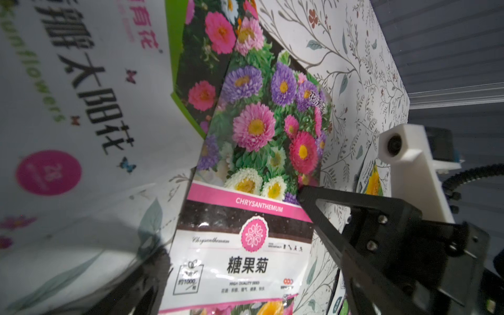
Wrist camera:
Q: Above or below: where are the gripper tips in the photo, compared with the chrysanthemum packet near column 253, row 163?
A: below
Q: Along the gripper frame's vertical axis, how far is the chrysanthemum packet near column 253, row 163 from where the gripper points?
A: 1.0in up
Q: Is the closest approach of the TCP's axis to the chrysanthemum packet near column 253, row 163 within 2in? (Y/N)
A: Y
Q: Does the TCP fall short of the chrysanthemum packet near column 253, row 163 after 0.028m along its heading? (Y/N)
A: Y
